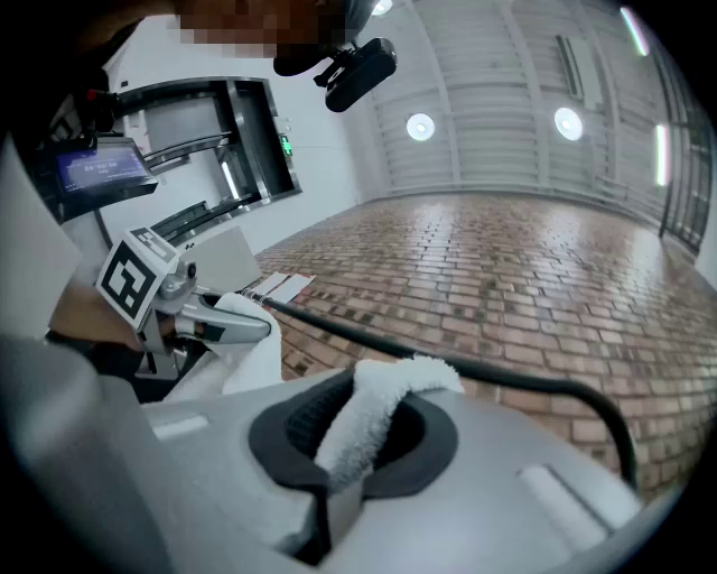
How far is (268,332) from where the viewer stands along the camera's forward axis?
0.18 metres

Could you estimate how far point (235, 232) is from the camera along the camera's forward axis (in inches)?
40.05

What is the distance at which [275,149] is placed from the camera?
1.94 metres

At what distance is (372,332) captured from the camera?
1.731ft

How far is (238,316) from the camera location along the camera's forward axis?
15.7 cm

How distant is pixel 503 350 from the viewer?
1.160ft

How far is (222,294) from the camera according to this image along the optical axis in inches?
7.74
